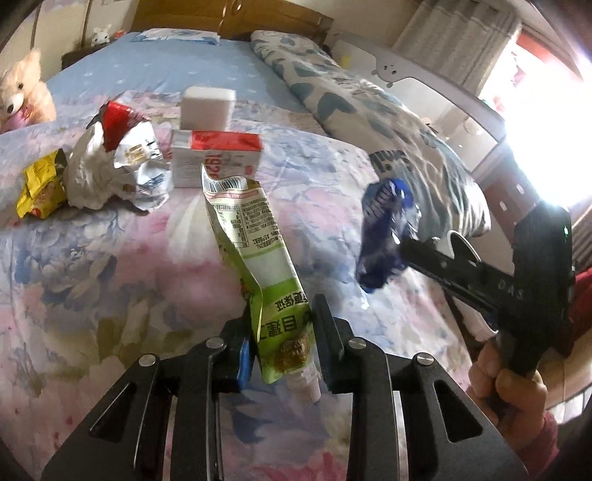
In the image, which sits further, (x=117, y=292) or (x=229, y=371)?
(x=117, y=292)

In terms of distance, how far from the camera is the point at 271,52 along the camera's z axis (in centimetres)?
100.6

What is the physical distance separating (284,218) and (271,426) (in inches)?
6.90

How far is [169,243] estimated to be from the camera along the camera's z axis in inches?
6.26

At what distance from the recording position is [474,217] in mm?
490

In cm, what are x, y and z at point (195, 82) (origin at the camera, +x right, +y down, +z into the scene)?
(-28.3, -51.0, 55.2)

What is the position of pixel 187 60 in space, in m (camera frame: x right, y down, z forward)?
(-0.428, -0.804, 0.698)

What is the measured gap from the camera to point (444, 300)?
238 mm

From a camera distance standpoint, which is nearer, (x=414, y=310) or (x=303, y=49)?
(x=414, y=310)

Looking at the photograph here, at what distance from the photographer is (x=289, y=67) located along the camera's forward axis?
82.6 cm

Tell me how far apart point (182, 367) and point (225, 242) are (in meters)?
0.059

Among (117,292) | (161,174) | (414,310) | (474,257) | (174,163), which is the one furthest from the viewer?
(474,257)

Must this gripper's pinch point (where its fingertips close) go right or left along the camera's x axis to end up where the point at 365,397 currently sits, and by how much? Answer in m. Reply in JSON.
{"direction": "right", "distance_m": 0.023}

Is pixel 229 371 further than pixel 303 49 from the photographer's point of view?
No

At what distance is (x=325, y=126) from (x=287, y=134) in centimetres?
32.2

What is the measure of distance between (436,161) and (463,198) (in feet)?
0.420

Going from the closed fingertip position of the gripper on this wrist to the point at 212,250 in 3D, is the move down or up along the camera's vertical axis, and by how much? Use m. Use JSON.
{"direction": "up", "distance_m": 0.029}

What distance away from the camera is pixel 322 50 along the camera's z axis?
4.985 ft

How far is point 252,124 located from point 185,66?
0.700m

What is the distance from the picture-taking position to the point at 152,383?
55 millimetres

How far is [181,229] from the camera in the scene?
170mm

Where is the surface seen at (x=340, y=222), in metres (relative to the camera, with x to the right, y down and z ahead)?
(0.061, -0.022, 0.244)

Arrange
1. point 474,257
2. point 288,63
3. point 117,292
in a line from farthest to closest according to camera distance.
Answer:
point 288,63 → point 474,257 → point 117,292

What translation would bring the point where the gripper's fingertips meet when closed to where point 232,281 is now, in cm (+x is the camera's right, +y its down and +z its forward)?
(-3.7, -0.7, 3.1)

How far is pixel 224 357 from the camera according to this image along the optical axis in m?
0.075

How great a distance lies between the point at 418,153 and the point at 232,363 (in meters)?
0.643

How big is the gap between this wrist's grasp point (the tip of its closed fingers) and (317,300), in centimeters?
2.8
